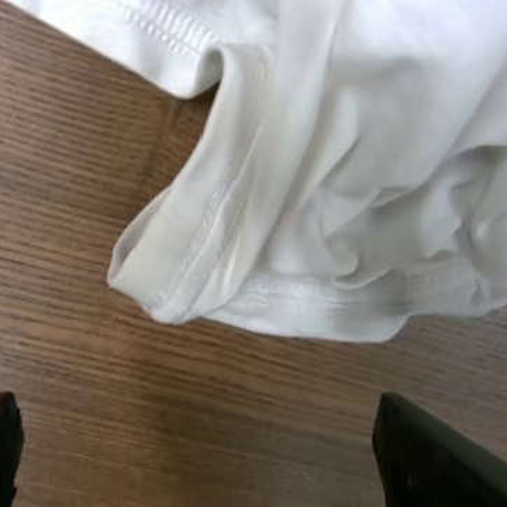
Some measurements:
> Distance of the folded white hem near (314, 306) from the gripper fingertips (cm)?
6.3 cm.
